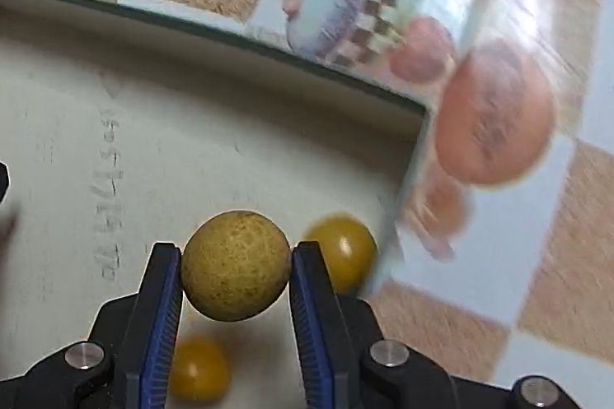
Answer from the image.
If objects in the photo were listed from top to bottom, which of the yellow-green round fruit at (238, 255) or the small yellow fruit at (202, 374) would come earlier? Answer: The yellow-green round fruit.
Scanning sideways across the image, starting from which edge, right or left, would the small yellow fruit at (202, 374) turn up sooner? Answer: Left.
